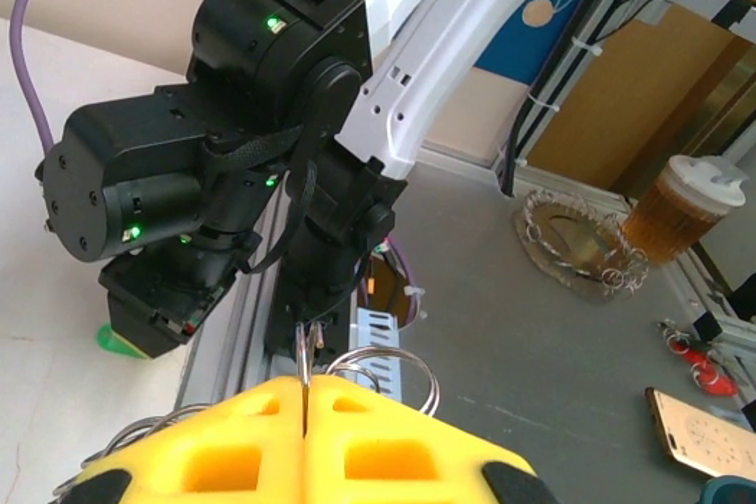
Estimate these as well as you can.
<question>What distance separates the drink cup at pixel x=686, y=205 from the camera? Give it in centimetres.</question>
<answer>67.0 centimetres</answer>
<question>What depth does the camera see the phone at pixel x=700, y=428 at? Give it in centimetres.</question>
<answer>51.5 centimetres</answer>
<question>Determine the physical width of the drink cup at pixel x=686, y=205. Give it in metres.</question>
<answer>0.084 metres</answer>
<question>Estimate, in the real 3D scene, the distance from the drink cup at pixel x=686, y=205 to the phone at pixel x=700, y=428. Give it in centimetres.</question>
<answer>27.2 centimetres</answer>
